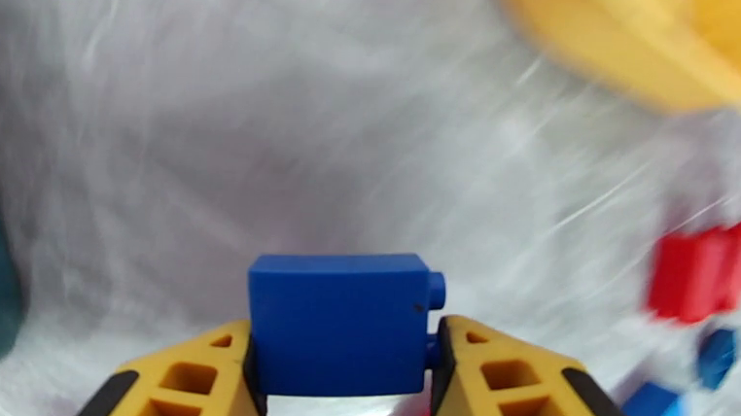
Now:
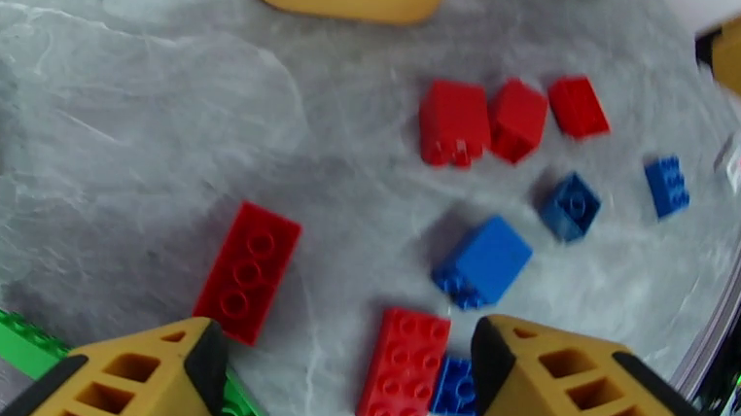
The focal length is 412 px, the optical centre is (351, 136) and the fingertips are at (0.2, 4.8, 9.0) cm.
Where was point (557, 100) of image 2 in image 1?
out of view
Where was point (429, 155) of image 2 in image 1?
[659, 309]
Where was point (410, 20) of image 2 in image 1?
[682, 112]
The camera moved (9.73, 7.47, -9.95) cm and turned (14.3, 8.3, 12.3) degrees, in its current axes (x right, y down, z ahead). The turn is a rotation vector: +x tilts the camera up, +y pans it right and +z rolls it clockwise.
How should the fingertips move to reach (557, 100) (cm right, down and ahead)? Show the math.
Same point in image 1: out of view, so can't triangulate
Depth by eye ~ 26.8 cm
Right of the camera ~ 15.0 cm
Down from the camera ~ -2.6 cm
Offset = (right, down, depth) - fingertips = (15.0, -2.6, 26.8) - (0.2, 4.8, 9.0) = (14.8, -7.4, 17.8) cm
Would the fingertips close on that exact spot? no
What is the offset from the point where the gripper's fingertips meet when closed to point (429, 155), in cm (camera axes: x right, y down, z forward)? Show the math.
Same point in image 1: (659, 309)
Lens distortion: too large to triangulate
Depth by eye ~ 23.2 cm
Right of the camera = (x - centre x) * depth / focal length = (429 - 351) * 23.2 / 412 = 4.4 cm
Down from the camera = (y - centre y) * depth / focal length = (155 - 136) * 23.2 / 412 = 1.1 cm
Offset = (right, down, depth) - fingertips = (4.4, 1.1, 23.2) - (0.2, 4.8, 9.0) = (4.2, -3.7, 14.2) cm
Would the fingertips close on that exact spot? no
